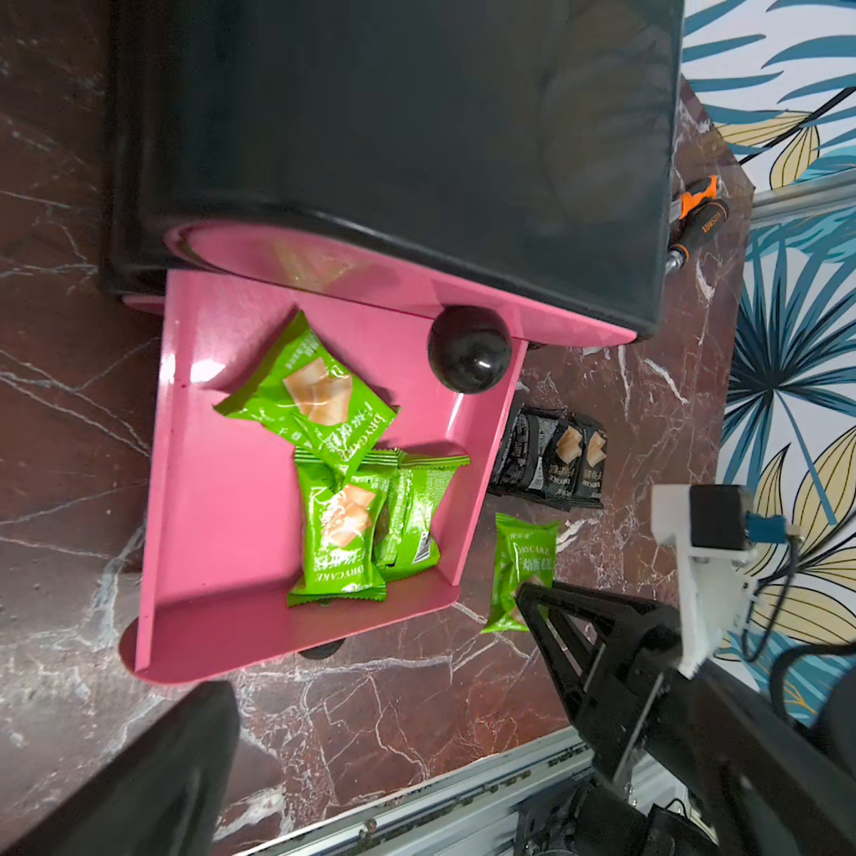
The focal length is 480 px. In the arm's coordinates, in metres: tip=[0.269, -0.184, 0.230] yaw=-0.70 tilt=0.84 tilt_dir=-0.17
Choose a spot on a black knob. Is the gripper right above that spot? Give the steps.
Black knob: at (469, 357)
Where the gripper would land: (197, 519)
Offset right in the picture ≈ 0.056 m
Offset up in the picture ≈ 0.067 m
Picture right, in the arm's axes = (cos(yaw), sin(yaw)) = (cos(-0.70), sin(-0.70)) = (0.765, -0.644)
Picture up, in the arm's axes = (-sin(yaw), cos(yaw)) = (0.644, 0.765)
Move = offset right × picture right + offset up × picture up = 0.056 × (0.765, -0.644) + 0.067 × (0.644, 0.765) = (0.086, 0.015) m
Goal = tip + move = (0.269, -0.184) + (0.086, 0.015) = (0.355, -0.169) m
Length of the move = √(0.086² + 0.015²) = 0.087 m
Lined up (within 0.02 m)? 0.087 ≥ 0.02, so no
